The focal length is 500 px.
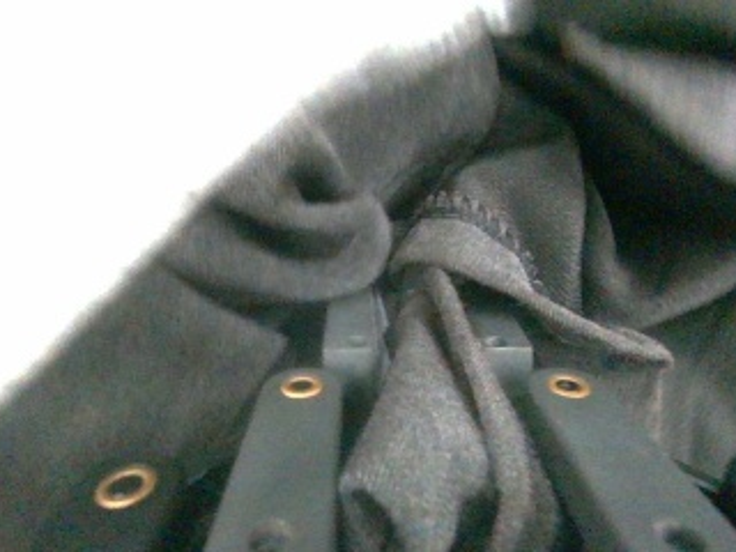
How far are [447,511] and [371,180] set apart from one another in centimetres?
5.8

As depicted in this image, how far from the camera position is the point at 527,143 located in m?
0.11

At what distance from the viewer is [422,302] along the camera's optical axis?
89 mm

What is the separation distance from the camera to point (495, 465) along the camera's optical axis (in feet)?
0.20

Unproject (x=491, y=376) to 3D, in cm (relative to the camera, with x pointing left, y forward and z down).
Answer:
(-1.7, 7.1, 1.4)

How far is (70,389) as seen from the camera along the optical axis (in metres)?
0.08

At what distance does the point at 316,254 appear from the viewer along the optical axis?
0.298 feet

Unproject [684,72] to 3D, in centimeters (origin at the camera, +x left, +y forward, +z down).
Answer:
(-5.9, 9.3, -3.8)

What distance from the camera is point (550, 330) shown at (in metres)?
0.09

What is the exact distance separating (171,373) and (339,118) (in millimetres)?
52

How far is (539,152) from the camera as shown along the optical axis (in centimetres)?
10.4

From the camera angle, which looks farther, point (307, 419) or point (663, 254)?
point (663, 254)

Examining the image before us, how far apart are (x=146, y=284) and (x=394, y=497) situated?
2.07 inches

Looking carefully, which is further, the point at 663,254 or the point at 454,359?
the point at 663,254

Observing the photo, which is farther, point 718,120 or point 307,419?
point 718,120

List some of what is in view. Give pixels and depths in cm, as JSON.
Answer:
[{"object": "dark grey garment", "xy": [433, 389], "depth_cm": 7.0}]

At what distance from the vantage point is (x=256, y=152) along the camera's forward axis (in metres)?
0.08
